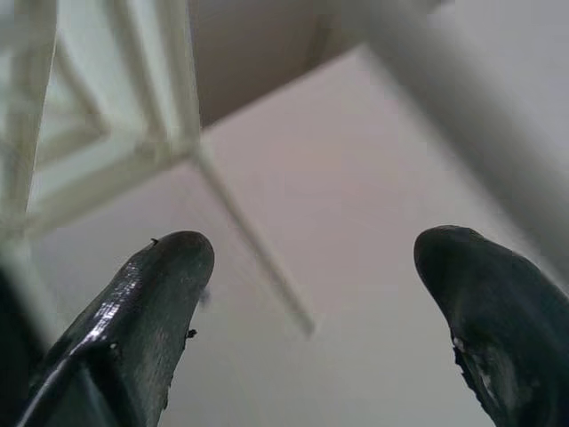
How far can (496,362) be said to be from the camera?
0.067 metres

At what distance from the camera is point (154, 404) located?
2.68 inches

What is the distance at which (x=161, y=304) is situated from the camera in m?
0.069

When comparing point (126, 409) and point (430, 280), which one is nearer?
point (126, 409)

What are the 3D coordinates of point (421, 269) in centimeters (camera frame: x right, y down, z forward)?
(3.5, 1.5, 9.4)

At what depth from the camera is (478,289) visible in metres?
0.073

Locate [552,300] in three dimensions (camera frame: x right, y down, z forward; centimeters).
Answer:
(4.6, 1.6, 6.2)

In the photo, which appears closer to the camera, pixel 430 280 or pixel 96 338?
pixel 96 338

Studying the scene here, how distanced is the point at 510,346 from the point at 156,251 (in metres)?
0.073

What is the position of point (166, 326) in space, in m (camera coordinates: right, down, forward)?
(-0.023, 0.023, 0.071)

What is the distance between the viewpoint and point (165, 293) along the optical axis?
71mm

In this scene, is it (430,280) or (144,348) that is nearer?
(144,348)

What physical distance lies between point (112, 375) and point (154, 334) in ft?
0.035

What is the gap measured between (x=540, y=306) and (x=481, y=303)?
0.011 metres

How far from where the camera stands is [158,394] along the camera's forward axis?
0.069 m

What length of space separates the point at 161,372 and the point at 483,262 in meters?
0.068

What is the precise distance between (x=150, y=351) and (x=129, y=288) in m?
0.012

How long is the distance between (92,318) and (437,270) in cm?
7.3

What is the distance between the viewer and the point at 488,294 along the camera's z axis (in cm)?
7.1

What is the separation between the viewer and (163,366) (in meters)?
0.070

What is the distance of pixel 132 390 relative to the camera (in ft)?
0.198
